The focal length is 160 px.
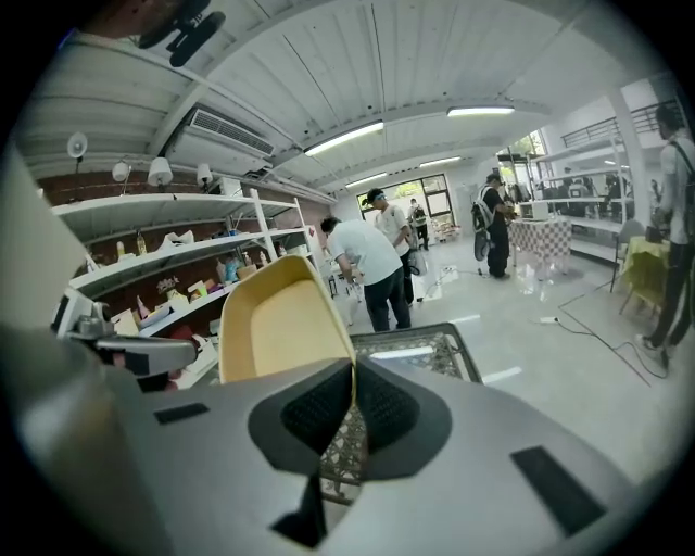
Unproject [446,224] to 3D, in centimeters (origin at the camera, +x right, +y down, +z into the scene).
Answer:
(304.0, -170.2, 473.1)

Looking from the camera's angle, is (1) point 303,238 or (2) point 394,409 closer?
(2) point 394,409

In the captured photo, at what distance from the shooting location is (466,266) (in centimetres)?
276.4

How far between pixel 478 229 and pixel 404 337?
2239 mm

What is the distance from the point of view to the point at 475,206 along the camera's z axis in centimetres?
190.3

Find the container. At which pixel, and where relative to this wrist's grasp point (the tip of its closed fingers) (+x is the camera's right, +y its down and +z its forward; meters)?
(279, 319), offset (-0.072, -0.006, 0.060)

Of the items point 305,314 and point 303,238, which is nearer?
point 305,314

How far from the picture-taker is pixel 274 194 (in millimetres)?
3108

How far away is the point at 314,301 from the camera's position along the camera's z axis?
0.169 m

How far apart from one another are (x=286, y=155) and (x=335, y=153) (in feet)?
3.896

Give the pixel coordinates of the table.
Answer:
[540,241]

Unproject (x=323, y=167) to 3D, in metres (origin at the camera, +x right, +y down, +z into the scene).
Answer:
(-0.739, -2.746, 3.643)

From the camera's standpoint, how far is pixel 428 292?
234.7 centimetres

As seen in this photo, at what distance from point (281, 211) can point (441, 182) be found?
4722 mm

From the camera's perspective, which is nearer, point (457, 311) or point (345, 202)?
point (457, 311)

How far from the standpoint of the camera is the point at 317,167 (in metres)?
3.571

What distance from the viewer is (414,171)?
4420 mm

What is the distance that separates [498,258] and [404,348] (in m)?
2.336

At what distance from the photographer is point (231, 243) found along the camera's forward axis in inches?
56.97
